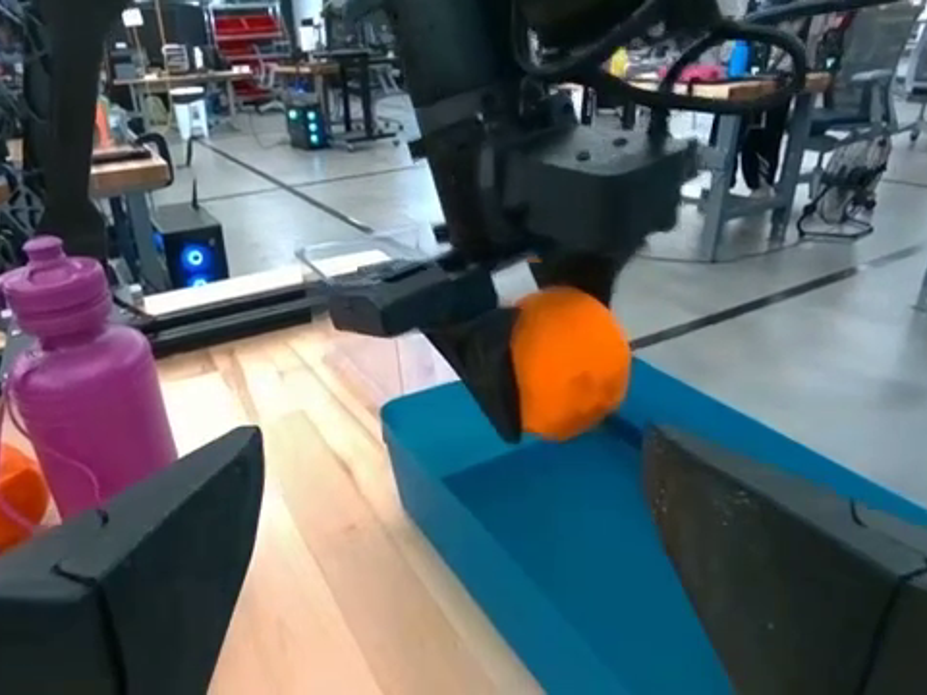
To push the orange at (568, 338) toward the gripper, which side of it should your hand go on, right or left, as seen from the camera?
right

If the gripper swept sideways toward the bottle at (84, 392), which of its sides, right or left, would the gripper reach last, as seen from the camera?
left

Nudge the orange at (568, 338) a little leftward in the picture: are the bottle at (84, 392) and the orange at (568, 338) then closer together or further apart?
closer together

